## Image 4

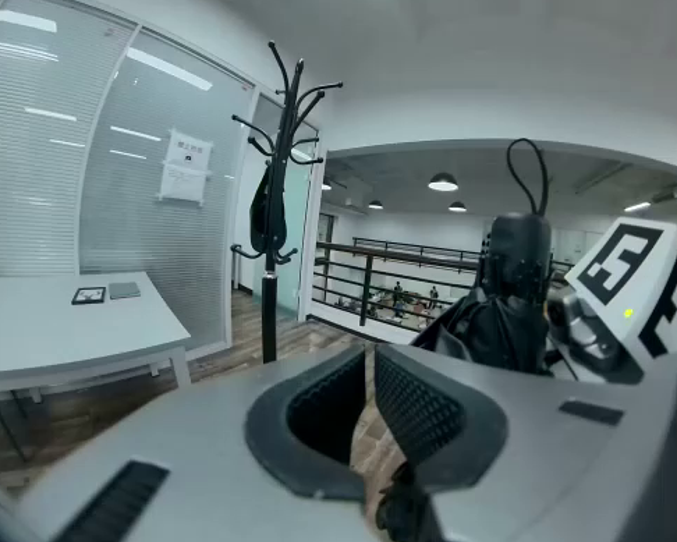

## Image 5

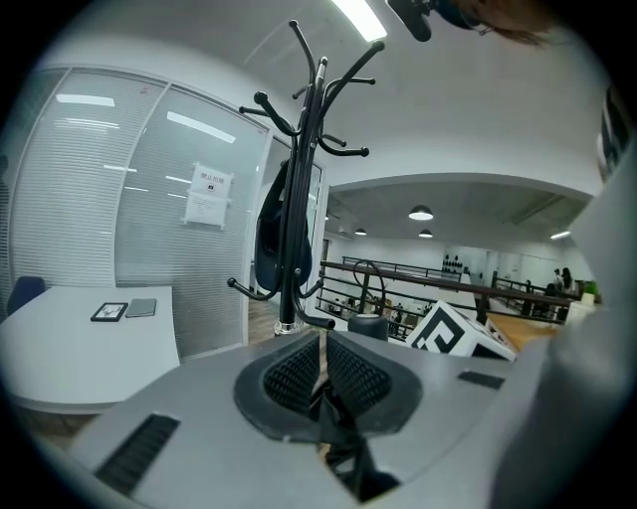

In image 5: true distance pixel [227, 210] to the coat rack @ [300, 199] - 4.0 ft.
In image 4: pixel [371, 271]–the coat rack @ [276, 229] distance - 5.9 ft.
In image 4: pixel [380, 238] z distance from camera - 14.0 ft.
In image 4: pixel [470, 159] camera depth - 7.9 ft.
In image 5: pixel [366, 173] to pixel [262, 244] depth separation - 4.9 ft.
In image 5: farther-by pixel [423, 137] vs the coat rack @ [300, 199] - 3.4 ft.
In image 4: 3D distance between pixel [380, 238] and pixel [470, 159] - 7.6 ft.
